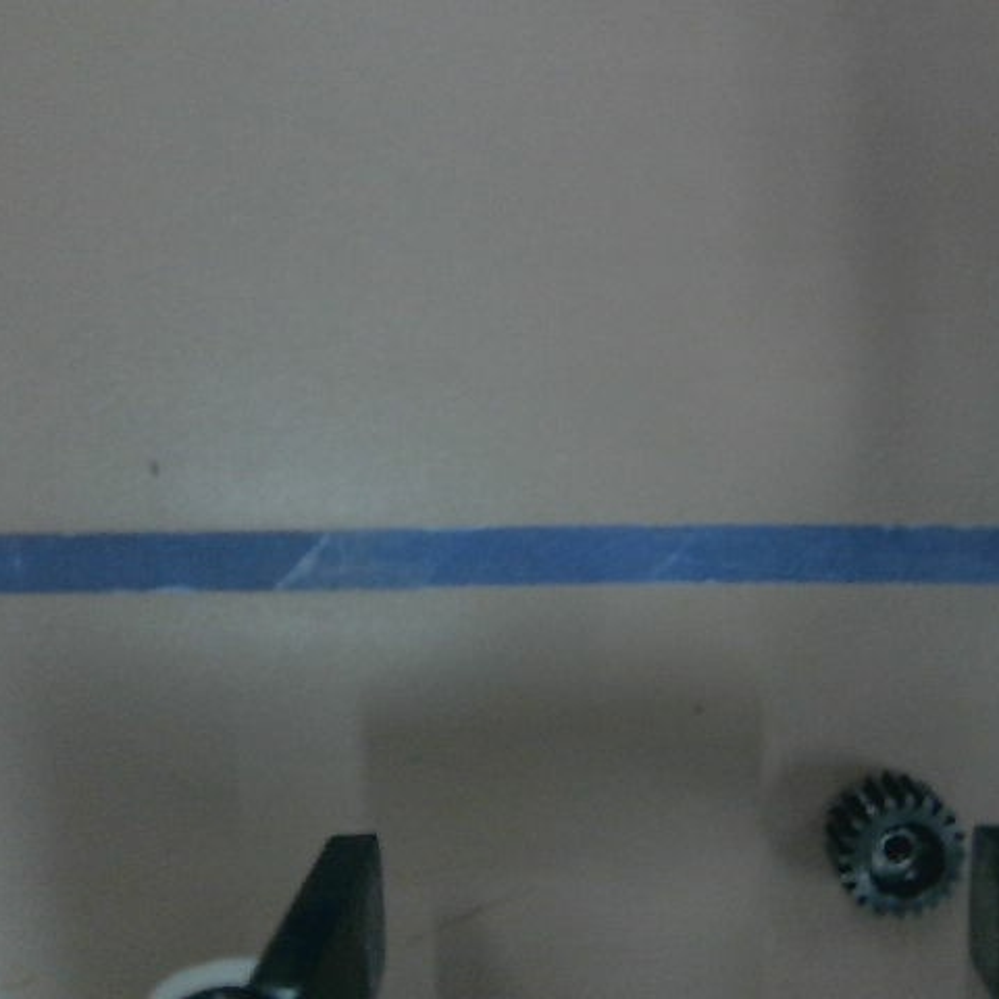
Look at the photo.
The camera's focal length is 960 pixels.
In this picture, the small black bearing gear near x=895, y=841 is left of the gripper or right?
For the small black bearing gear near x=895, y=841, it's right.
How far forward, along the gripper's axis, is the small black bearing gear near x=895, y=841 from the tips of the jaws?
Approx. 0.006 m.
